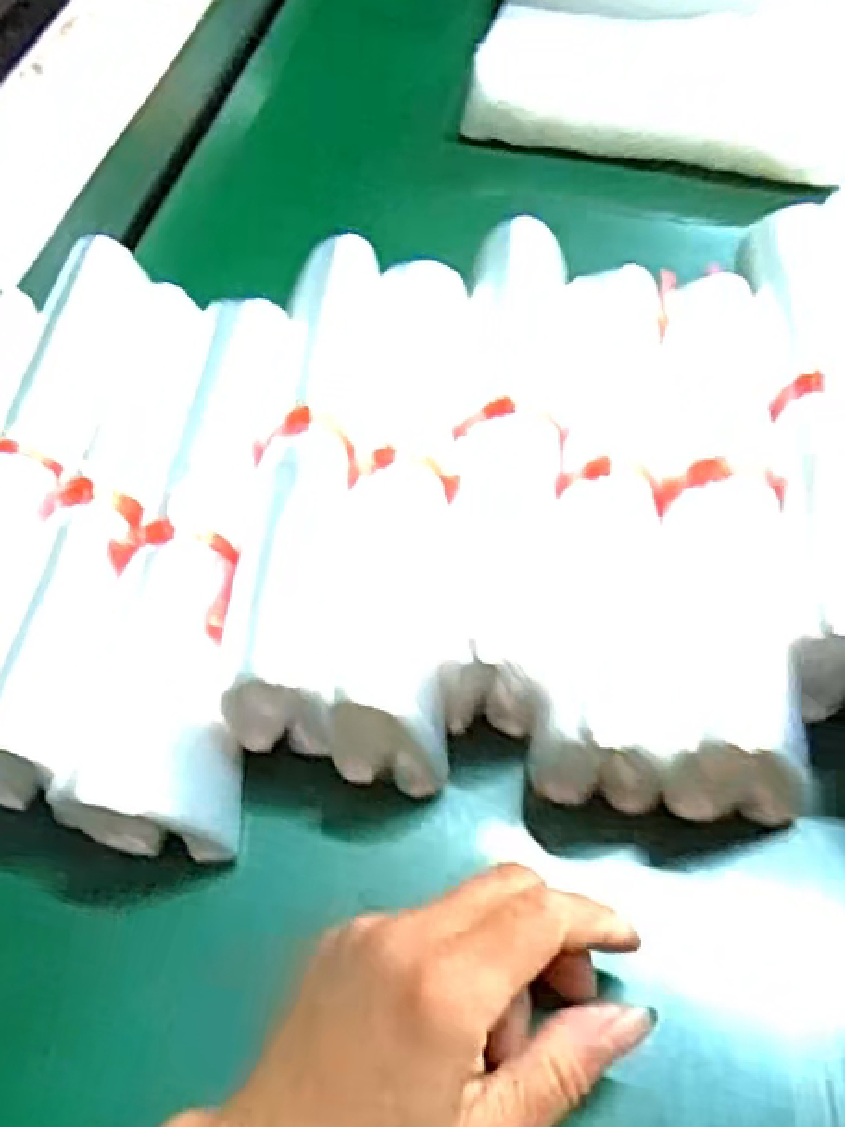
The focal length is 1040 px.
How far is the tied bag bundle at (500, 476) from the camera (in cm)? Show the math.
Endpoints: (513, 217), (497, 730)
Actual span ~ 19.9 cm
Apparent span = sqrt((513 - 497)**2 + (730 - 217)**2) = 513 px
Distance = focal length * actual span / apparent span = 1040 * 19.9 / 513 = 40.3 cm
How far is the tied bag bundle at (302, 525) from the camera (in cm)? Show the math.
Endpoints: (328, 240), (274, 747)
Actual span ~ 19.4 cm
Apparent span = sqrt((328 - 274)**2 + (747 - 240)**2) = 510 px
Distance = focal length * actual span / apparent span = 1040 * 19.4 / 510 = 39.6 cm
